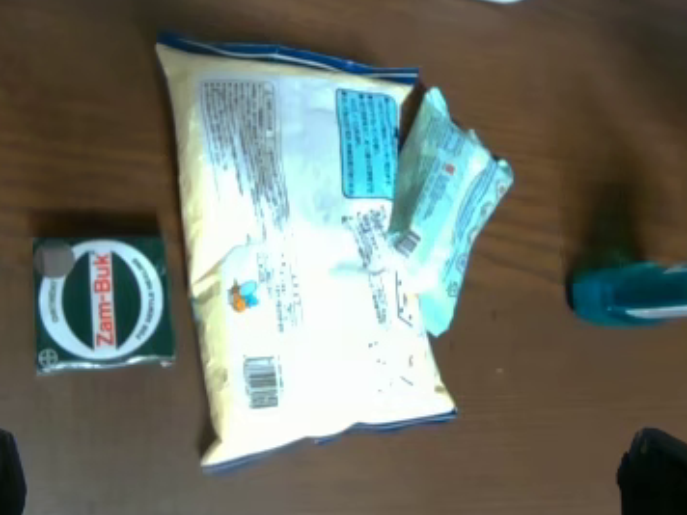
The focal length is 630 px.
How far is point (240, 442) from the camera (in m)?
0.300
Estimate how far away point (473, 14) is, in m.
0.430
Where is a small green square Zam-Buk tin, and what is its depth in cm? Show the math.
Position in the image: (99, 274)
Edges: (38, 305), (169, 303)
Span in the image = √((169 - 38)² + (305 - 303)²) = 131 px
True span ≈ 5.9 cm
Distance from the camera = focal length × true span / span in the image = 630 × 5.9 / 131 = 28.4 cm
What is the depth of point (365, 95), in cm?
31.2
